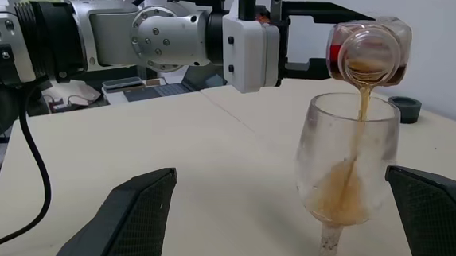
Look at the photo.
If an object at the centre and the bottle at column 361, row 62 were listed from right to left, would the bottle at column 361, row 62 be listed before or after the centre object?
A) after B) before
B
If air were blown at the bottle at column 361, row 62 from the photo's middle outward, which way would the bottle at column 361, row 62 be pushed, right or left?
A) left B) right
B
